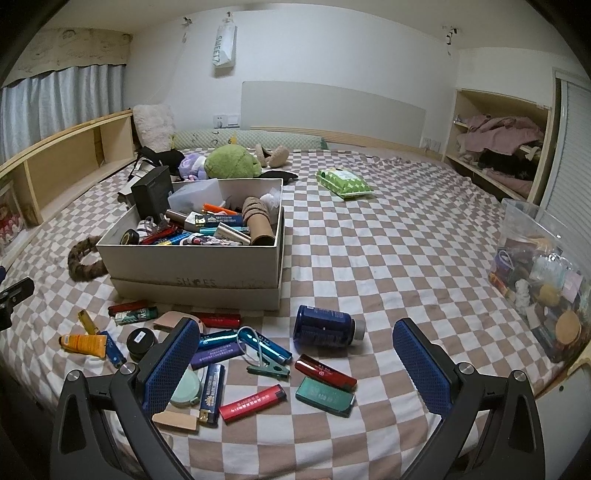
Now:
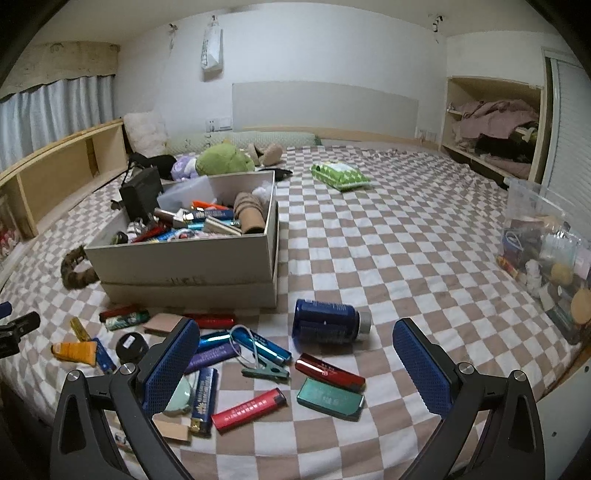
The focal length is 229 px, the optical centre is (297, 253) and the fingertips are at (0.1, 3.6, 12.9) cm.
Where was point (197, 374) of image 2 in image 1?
[206, 369]
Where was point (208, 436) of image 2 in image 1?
[215, 426]
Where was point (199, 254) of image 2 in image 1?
[210, 259]
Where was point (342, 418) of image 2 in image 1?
[335, 414]
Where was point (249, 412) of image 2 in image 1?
[253, 405]
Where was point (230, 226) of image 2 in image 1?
[240, 232]
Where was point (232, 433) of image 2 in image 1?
[237, 424]
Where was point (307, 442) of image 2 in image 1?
[303, 433]
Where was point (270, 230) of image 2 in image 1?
[278, 240]
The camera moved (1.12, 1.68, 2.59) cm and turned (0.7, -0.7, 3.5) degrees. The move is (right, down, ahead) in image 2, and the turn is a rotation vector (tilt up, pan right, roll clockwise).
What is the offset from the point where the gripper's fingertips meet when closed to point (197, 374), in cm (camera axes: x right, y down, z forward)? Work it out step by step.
Same point in image 1: (206, 369)
Lens distortion: too large to triangulate
Depth by eye ≈ 22.0 cm
Right of the camera ≈ -11.6 cm
Down from the camera ≈ 13.9 cm
From the fingertips = (right, down, depth) − fingertips = (-11.6, 13.9, 22.0) − (0.1, 3.6, 12.9) = (-11.7, 10.3, 9.1) cm
Between the fingers? no
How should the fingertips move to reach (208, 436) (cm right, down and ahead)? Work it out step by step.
Same point in image 1: (215, 426)
Lens distortion: too large to triangulate
Depth by eye ≈ 15.9 cm
Right of the camera ≈ -8.9 cm
Down from the camera ≈ 18.1 cm
From the fingertips = (right, down, depth) − fingertips = (-8.9, 18.1, 15.9) − (0.1, 3.6, 12.9) = (-9.0, 14.5, 3.0) cm
Between the fingers? no
